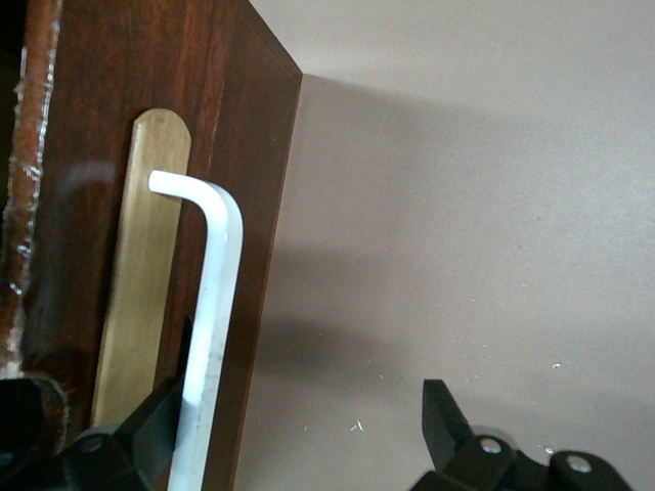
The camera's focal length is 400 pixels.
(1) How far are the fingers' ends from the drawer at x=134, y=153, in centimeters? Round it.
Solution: 11 centimeters
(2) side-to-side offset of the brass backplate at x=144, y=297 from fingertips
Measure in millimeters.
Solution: 59 millimeters left
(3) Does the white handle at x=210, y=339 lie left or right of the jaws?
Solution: Left
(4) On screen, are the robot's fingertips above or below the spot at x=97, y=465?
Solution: Above
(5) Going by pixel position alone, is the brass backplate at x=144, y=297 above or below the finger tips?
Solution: Above
